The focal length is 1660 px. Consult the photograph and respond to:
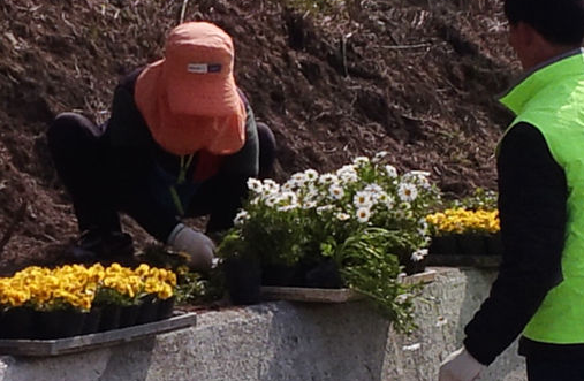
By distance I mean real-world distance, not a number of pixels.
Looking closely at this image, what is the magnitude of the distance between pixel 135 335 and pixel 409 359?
136 centimetres

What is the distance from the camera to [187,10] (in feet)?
28.6

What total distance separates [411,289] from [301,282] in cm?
46

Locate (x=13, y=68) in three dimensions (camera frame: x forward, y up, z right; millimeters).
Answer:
(7689, 562, -1278)

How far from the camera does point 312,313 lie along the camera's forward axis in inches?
217

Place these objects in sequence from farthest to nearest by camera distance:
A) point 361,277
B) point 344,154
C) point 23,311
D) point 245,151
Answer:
point 344,154
point 245,151
point 361,277
point 23,311

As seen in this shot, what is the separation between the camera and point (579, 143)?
478 centimetres

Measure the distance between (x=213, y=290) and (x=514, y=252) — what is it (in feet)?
4.36

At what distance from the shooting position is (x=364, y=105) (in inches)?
355

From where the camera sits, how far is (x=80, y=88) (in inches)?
310

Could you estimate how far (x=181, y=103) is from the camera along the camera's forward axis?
6.47 metres

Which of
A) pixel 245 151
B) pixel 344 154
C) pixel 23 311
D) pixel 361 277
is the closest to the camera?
pixel 23 311

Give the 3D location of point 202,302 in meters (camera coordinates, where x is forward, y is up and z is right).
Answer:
(5.73, -0.38, -0.31)

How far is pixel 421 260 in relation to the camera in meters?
5.99

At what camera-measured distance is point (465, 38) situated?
10.0 meters

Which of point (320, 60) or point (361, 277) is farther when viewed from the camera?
point (320, 60)

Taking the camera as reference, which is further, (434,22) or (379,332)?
(434,22)

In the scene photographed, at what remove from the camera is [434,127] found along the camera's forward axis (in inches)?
364

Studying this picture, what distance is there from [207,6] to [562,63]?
4139 mm

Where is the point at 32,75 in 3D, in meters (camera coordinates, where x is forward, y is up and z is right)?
(7.74, 0.53, -1.20)

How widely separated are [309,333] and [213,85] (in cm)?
137

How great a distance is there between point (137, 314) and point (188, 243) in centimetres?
155

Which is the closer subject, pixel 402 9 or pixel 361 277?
pixel 361 277
